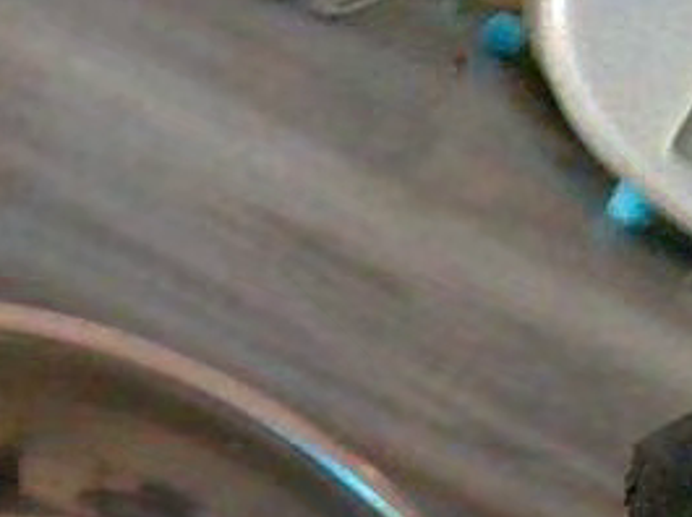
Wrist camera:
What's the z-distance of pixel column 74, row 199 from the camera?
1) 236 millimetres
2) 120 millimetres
1
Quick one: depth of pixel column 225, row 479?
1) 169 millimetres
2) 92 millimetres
1
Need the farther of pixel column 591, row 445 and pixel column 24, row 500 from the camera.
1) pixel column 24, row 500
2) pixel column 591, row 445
2
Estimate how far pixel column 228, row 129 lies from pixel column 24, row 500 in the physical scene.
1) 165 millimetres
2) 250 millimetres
1
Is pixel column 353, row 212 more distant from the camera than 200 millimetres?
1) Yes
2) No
1
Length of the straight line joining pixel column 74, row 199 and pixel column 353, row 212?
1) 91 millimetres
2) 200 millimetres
1
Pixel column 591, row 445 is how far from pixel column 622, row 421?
22 millimetres
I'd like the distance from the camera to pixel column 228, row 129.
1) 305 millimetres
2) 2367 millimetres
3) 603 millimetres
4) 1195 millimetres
1
